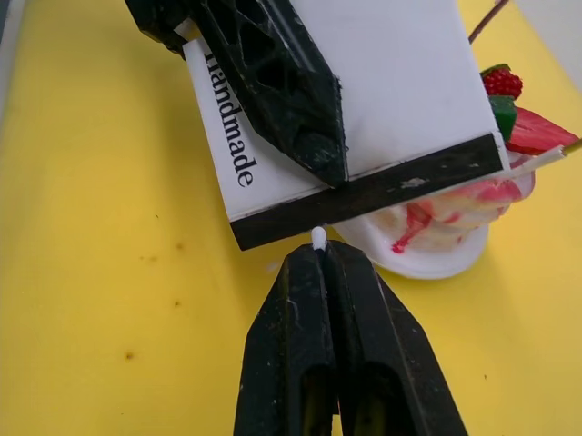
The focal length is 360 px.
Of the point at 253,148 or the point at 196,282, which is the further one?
the point at 196,282

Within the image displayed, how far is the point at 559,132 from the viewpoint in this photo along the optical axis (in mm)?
159

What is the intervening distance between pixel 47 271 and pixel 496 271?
0.260 metres

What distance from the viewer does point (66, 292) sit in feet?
0.500

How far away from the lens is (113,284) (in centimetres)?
15.9

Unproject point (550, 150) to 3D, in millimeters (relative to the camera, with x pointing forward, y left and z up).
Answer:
(143, -107, 26)

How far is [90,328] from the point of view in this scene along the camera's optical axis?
14.9 cm

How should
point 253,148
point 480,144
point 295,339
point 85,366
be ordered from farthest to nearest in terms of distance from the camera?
point 85,366, point 253,148, point 480,144, point 295,339

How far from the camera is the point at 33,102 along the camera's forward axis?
7.45 inches

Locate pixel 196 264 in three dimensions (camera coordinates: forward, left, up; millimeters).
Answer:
(174, 47, -25)

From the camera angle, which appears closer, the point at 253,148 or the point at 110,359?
the point at 253,148

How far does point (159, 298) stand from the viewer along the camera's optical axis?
0.531 ft

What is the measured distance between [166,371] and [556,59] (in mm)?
531

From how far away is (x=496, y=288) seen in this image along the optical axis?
0.752ft

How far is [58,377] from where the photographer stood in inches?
5.44

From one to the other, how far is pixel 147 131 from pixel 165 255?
76 mm

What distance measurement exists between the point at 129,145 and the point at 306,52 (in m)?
0.131

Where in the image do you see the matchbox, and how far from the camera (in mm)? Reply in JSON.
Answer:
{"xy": [363, 136], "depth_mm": 101}
